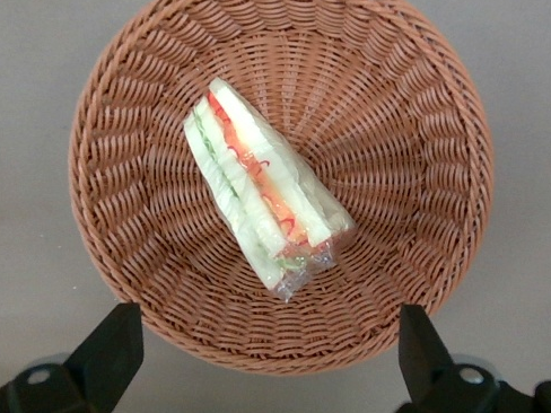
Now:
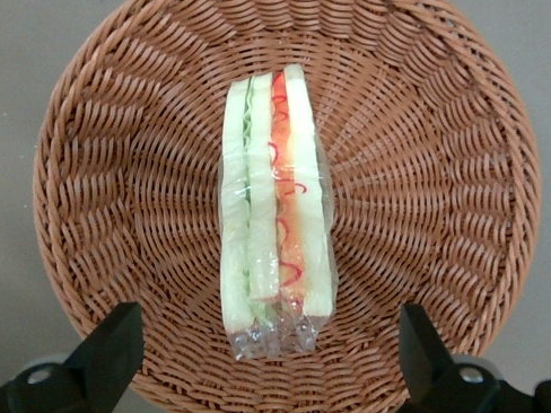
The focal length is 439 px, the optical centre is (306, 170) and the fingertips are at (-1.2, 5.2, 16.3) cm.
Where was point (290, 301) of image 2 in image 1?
[298, 245]
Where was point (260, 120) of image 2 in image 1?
[214, 135]
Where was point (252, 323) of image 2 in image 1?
[283, 276]
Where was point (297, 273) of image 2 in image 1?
[291, 222]
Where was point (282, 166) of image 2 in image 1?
[244, 157]
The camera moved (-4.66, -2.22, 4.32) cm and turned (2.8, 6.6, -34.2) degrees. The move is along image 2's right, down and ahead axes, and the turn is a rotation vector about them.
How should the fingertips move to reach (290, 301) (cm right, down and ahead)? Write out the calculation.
Same point in image 1: (298, 245)
Lens distortion: small
Without the rotation = (298, 245) rotated by (-2.8, -6.6, 34.2) degrees = (202, 234)
Disparity in x = 202 − 290 = -88 px
Pixels from centre = 202 − 306 = -104 px
Depth = (focal length × move right − pixels from centre × move ahead) ÷ disparity = (439 × (-4.66) − (-104) × 4.32) ÷ (-88) = (-2045.74 − (-449.28)) ÷ (-88) = -1596.46 ÷ (-88) = 18.1 cm
Right of the camera = (x − centre x) × depth ÷ focal length = (290 − 306) × 18.1 ÷ 439 = -0.7 cm
Down from the camera = (y − centre y) × depth ÷ focal length = (301 − 170) × 18.1 ÷ 439 = 5.4 cm
From the fingertips = (right, down, depth) − fingertips = (-0.7, 5.4, 18.1) − (-1.2, 5.2, 16.3) = (0.5, 0.2, 1.8) cm
Is that point where the fingertips would close? no
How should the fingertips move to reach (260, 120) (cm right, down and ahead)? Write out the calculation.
Same point in image 1: (214, 135)
Lens distortion: small
Without the rotation = (214, 135) rotated by (-2.8, -6.6, 34.2) degrees = (194, 93)
Disparity in x = 194 − 260 = -66 px
Pixels from centre = 194 − 306 = -112 px
Depth = (focal length × move right − pixels from centre × move ahead) ÷ disparity = (439 × (-4.66) − (-112) × 4.32) ÷ (-66) = (-2045.74 − (-483.84)) ÷ (-66) = -1561.9 ÷ (-66) = 23.7 cm
Right of the camera = (x − centre x) × depth ÷ focal length = (260 − 306) × 23.7 ÷ 439 = -2.5 cm
Down from the camera = (y − centre y) × depth ÷ focal length = (120 − 170) × 23.7 ÷ 439 = -2.7 cm
From the fingertips = (right, down, depth) − fingertips = (-2.5, -2.7, 23.7) − (-1.2, 5.2, 16.3) = (-1.3, -7.9, 7.4) cm
Is that point where the fingertips would close? no
